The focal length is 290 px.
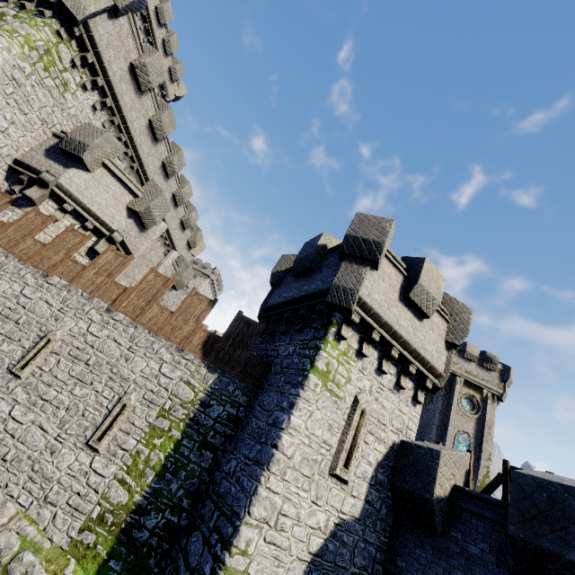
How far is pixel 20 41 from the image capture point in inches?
446

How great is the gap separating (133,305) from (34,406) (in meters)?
4.02

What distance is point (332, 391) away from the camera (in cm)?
824

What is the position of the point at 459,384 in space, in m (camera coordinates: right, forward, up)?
(17.96, 30.02, -10.08)

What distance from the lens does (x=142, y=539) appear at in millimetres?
7512

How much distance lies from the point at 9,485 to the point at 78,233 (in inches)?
340

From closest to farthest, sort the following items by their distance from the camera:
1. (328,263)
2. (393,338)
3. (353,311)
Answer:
(353,311) → (393,338) → (328,263)

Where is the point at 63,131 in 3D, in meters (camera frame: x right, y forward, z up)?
(-10.87, 13.95, 7.56)

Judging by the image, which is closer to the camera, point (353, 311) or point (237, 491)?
point (237, 491)

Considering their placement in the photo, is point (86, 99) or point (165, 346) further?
point (86, 99)

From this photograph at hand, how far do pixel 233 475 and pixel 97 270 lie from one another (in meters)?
8.85

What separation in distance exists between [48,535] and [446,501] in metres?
10.4

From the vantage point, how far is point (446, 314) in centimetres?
1144

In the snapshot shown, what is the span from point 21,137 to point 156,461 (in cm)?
1471

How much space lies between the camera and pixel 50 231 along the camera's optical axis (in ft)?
41.8

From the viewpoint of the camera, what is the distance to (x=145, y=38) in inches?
1120

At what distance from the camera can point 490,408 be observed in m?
29.1

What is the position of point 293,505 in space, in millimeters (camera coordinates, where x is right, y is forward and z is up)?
(141, 6934, -5254)

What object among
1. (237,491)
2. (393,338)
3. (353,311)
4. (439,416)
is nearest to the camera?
(237,491)

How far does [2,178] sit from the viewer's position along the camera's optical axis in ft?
41.6

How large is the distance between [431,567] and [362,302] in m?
6.85

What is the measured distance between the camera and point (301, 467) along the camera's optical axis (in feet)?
23.8
